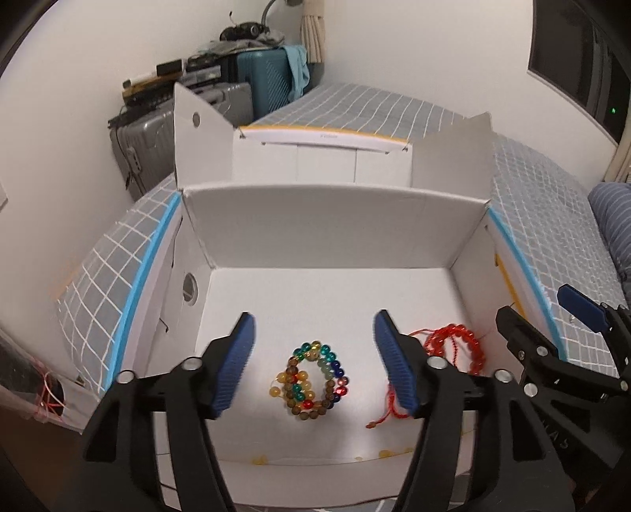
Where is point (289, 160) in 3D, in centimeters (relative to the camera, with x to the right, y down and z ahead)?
(-4.3, -17.4, 40.6)

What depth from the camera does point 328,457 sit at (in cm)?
16.2

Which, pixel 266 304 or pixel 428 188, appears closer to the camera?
pixel 266 304

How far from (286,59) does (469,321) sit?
101.3 centimetres

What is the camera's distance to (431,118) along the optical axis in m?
0.757

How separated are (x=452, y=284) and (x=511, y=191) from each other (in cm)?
51.9

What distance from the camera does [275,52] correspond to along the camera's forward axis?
65.0 cm

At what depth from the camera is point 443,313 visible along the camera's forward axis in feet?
0.858

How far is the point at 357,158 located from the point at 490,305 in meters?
0.331

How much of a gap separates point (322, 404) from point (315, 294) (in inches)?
4.91

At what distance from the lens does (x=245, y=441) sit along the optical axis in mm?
168

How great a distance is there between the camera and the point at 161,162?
489 millimetres

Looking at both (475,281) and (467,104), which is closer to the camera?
(475,281)

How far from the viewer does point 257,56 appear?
1.961 ft

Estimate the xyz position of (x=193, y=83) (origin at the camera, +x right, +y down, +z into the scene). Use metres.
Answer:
(-0.376, -0.547, 0.540)

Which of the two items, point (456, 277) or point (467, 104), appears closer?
point (456, 277)

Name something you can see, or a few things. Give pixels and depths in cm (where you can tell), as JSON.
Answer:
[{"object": "white cardboard box", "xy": [335, 232], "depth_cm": 25.1}, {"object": "multicoloured bead bracelet", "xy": [320, 351]}, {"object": "red bead bracelet", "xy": [458, 343]}, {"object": "brown wooden bead bracelet", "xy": [306, 412]}]

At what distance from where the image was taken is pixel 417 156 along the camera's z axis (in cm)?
40.4
